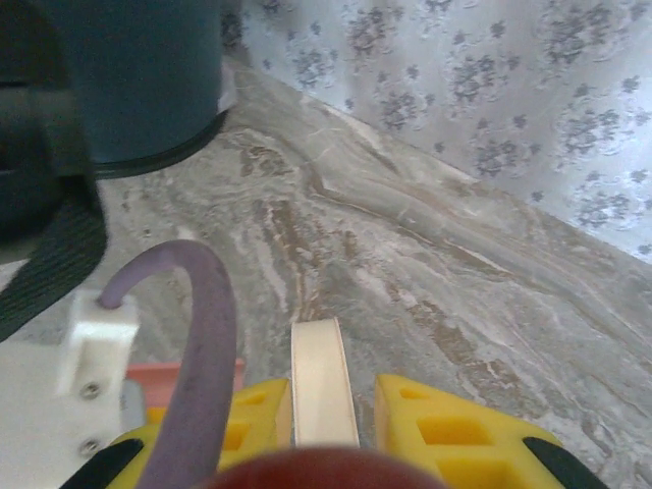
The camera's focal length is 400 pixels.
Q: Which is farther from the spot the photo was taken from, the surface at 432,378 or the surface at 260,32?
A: surface at 260,32
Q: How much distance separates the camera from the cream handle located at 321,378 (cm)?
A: 9.7
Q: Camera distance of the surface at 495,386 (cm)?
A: 29.7
